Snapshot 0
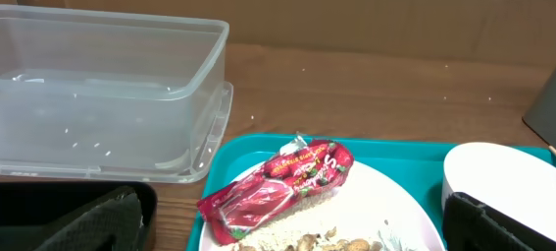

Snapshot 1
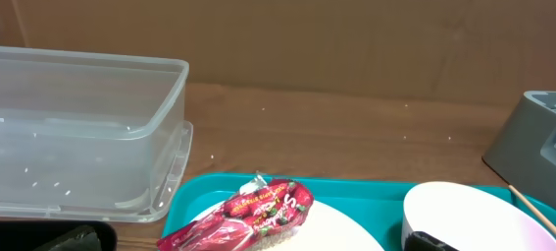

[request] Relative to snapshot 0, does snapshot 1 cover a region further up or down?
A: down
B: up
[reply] B
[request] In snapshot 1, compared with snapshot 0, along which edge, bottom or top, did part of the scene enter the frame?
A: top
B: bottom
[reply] A
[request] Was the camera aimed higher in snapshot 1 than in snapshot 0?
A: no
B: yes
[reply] B
